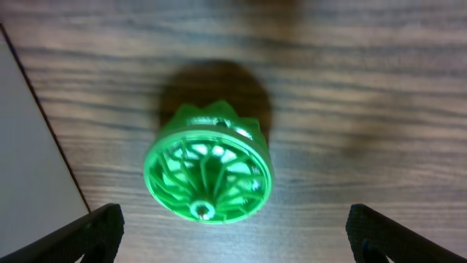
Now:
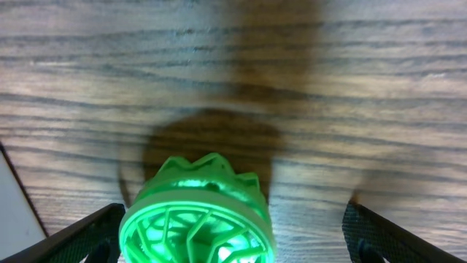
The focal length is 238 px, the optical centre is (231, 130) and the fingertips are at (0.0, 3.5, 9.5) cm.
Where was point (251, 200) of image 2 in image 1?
[254, 137]
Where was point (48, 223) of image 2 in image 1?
[76, 170]
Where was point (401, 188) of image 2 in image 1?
[384, 132]
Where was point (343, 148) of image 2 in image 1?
[333, 95]
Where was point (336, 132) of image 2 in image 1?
[326, 80]
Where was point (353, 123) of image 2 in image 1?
[341, 71]
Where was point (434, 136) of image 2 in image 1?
[411, 82]
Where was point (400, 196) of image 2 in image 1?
[384, 140]
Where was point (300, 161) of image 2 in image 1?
[296, 107]
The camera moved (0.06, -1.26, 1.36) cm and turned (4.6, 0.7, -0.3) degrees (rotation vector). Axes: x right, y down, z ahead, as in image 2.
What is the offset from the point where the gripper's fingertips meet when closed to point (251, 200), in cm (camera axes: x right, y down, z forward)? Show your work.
In image 1: (254, 137)
Lens distortion: small
With the camera's turn undone = (254, 137) rotated by (-4.6, -0.7, 0.3) degrees = (251, 156)
Shift in y = 156 - 200 = -44 px
Pixels from centre = 156 - 130 = 26 px
Depth = (focal length * move down - pixels from centre * move ahead) / shift = (238 * (-1.26) - 26 * 1.36) / (-44) = (-299.88 - 35.36) / (-44) = -335.24 / (-44) = 7.6 cm
Right of the camera = (x - centre x) * depth / focal length = (251 - 231) * 7.6 / 238 = 0.6 cm
Down from the camera = (y - centre y) * depth / focal length = (200 - 130) * 7.6 / 238 = 2.2 cm
Offset = (right, down, depth) - fingertips = (0.6, 2.2, 7.6) - (0.0, 3.5, 9.5) = (0.6, -1.3, -1.9) cm
Is that point where the fingertips would close? no
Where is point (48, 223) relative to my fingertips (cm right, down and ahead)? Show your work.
In image 1: (76, 170)
Lens distortion: small
With the camera's turn undone = (76, 170) rotated by (-4.6, -0.7, 0.3) degrees = (69, 190)
Shift in y = 190 - 223 = -33 px
Pixels from centre = 190 - 130 = 60 px
Depth = (focal length * move down - pixels from centre * move ahead) / shift = (238 * (-1.26) - 60 * 1.36) / (-33) = (-299.88 - 81.6) / (-33) = -381.48 / (-33) = 11.6 cm
Right of the camera ≈ -9.1 cm
Down from the camera ≈ 4.6 cm
Offset = (right, down, depth) - fingertips = (-9.1, 4.6, 11.6) - (0.0, 3.5, 9.5) = (-9.1, 1.1, 2.1) cm
Is that point where the fingertips would close? no
